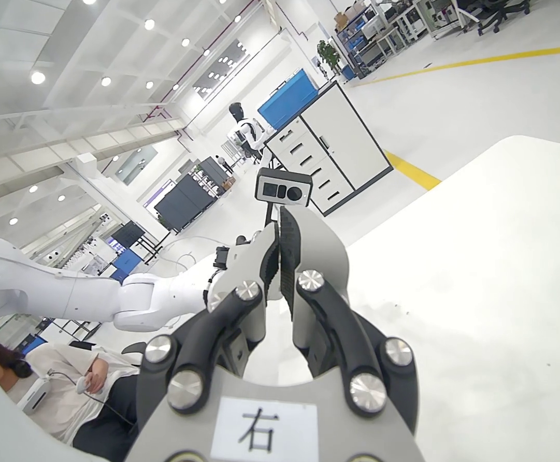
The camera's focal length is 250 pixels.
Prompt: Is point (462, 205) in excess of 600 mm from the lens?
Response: no

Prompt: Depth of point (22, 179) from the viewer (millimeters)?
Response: ~4070 mm

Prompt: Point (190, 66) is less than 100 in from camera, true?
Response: no

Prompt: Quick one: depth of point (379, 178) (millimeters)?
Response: ~2322 mm

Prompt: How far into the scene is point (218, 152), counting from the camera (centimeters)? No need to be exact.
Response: ~635 cm

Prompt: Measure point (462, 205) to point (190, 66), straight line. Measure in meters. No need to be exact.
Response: ~7.52 m

